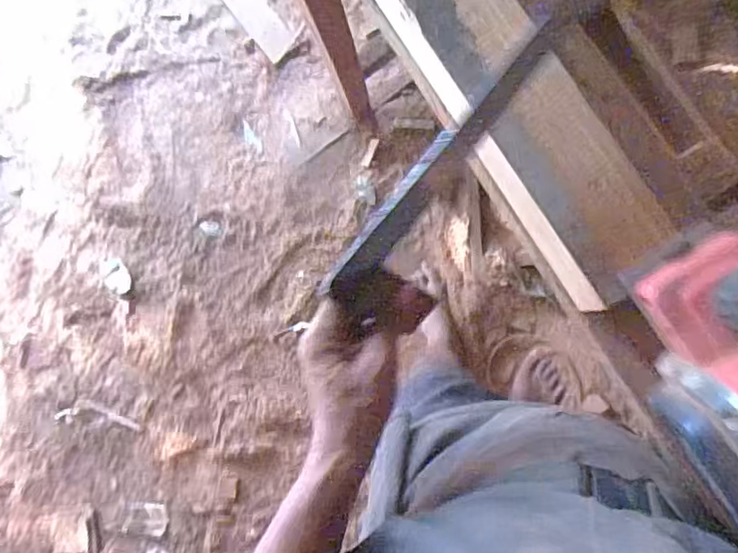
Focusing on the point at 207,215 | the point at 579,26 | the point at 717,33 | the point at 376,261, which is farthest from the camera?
the point at 207,215

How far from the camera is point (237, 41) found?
1.355m

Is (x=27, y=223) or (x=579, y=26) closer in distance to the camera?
(x=579, y=26)

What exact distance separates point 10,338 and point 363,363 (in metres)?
1.336

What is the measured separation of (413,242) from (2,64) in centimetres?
109.9

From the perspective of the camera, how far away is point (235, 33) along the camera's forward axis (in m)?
1.353

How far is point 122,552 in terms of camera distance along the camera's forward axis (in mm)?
1363

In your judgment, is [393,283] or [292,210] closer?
[393,283]

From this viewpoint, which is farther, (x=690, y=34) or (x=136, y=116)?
(x=136, y=116)

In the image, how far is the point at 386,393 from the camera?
415 millimetres

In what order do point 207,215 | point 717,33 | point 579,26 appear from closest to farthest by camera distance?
point 579,26 → point 717,33 → point 207,215

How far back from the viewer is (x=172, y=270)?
4.444 feet

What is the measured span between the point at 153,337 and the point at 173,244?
0.220 m

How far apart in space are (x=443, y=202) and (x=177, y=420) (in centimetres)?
79.2

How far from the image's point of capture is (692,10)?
104.2 centimetres

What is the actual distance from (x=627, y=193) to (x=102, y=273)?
4.256 feet

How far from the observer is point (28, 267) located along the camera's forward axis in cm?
144.1

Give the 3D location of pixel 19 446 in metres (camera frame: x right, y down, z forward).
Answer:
(-0.799, 0.392, 1.400)

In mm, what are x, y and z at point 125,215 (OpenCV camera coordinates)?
(-570, -146, 1396)

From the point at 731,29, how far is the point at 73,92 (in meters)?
1.489

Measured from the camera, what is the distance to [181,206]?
136.1 centimetres

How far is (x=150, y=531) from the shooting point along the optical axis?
4.412 feet

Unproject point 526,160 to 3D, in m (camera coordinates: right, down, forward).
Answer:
(0.119, -0.088, 0.411)
